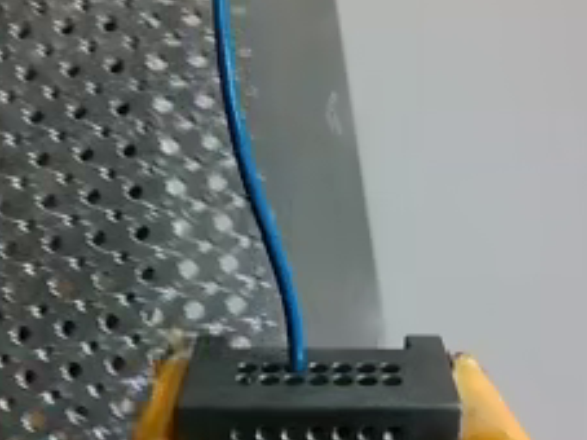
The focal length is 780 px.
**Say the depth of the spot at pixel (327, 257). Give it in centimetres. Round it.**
approximately 38 centimetres

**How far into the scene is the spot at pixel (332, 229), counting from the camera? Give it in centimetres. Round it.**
approximately 38 centimetres

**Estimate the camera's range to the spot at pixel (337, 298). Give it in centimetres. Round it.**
approximately 38 centimetres

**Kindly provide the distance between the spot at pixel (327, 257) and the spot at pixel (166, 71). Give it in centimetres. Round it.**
approximately 12 centimetres

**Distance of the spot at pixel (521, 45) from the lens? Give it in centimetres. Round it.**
approximately 41 centimetres

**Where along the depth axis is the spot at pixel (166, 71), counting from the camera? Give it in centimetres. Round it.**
approximately 38 centimetres

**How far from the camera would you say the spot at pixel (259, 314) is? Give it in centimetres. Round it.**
approximately 37 centimetres

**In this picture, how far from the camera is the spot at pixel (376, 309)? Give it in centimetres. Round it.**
approximately 38 centimetres

